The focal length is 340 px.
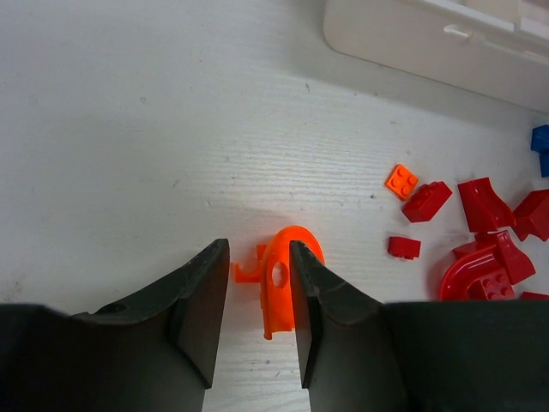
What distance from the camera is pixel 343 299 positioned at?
8.3 centimetres

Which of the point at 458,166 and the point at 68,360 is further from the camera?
the point at 458,166

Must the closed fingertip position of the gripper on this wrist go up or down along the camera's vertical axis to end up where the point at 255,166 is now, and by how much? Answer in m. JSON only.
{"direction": "up", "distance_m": 0.040}

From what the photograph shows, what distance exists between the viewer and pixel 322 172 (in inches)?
7.45

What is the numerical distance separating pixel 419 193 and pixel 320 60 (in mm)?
97

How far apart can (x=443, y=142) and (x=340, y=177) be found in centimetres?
7.6

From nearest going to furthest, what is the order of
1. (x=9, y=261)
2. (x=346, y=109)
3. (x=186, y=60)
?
(x=9, y=261) < (x=186, y=60) < (x=346, y=109)

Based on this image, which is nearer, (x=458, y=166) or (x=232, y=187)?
(x=232, y=187)

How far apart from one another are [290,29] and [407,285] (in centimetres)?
16.4

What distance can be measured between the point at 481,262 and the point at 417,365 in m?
0.19

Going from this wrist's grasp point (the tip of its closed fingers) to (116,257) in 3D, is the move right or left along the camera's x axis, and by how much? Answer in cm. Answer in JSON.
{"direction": "left", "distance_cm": 7.0}

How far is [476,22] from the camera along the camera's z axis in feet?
0.50

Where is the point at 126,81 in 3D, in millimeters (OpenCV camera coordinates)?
(-75, -65, 167)

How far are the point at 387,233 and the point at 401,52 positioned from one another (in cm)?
10.2

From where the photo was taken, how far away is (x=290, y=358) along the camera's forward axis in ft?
0.57

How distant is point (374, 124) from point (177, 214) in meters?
0.12

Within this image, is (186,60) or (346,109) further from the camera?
(346,109)

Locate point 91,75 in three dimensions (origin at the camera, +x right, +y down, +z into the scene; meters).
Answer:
(-0.091, -0.067, 0.164)

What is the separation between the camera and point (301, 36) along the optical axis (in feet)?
0.64

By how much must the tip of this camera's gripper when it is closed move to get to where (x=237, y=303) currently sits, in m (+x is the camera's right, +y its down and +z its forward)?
(-0.014, 0.031, 0.021)

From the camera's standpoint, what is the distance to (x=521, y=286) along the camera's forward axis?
216 mm

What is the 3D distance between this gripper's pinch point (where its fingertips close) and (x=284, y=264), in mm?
13

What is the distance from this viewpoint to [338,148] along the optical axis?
0.19 metres

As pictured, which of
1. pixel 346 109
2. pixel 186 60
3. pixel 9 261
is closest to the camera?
pixel 9 261

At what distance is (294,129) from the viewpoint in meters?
0.19

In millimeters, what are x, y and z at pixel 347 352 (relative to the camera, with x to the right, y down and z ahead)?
(11, 23, 53)

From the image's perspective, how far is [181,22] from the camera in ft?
0.58
